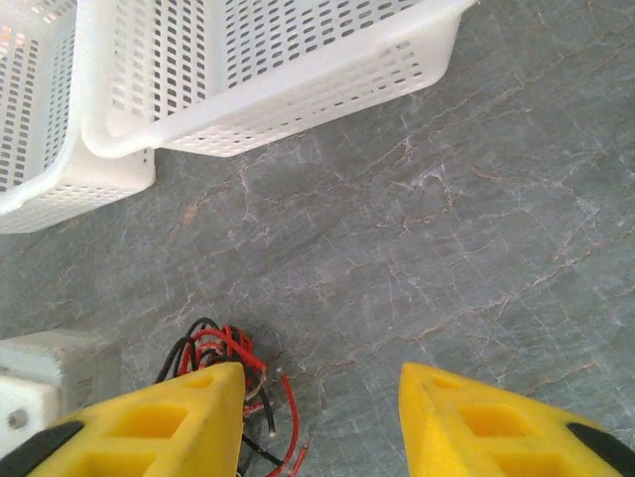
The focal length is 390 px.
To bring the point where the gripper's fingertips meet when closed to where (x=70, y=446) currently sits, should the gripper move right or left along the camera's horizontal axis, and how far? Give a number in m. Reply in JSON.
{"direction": "left", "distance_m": 0.038}

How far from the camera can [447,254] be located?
0.789 ft

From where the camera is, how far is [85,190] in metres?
0.317

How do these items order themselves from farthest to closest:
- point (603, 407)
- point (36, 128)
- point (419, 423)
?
1. point (36, 128)
2. point (603, 407)
3. point (419, 423)

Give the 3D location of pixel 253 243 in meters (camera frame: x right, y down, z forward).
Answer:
(-0.053, 0.007, 0.305)

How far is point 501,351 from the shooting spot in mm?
217

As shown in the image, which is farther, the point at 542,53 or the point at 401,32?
the point at 542,53

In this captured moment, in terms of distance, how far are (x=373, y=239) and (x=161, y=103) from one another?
0.636 feet

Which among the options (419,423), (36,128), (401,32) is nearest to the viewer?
(419,423)

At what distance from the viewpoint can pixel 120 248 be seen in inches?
14.61

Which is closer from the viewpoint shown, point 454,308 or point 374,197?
point 454,308

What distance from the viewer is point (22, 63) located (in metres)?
0.474

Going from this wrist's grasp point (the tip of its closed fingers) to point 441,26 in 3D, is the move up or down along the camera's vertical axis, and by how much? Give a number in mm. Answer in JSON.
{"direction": "up", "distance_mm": 137}

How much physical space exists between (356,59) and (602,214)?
157 mm

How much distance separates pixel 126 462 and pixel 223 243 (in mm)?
266

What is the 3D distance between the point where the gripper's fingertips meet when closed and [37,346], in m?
0.106

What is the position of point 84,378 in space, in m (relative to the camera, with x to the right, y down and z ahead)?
(-0.086, 0.052, 0.139)

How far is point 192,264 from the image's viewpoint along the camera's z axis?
1.076 feet

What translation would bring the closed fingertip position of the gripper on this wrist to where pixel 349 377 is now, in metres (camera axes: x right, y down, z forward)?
(0.018, 0.057, 0.157)

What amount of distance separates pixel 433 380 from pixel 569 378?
0.548ft

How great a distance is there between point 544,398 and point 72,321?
403 millimetres

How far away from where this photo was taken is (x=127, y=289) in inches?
13.99

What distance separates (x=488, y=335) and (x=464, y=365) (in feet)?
0.072

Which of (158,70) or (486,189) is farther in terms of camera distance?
(158,70)

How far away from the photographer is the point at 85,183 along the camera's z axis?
300 millimetres

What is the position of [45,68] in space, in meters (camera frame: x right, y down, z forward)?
(-0.353, -0.213, 0.490)

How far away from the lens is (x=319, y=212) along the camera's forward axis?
286 millimetres
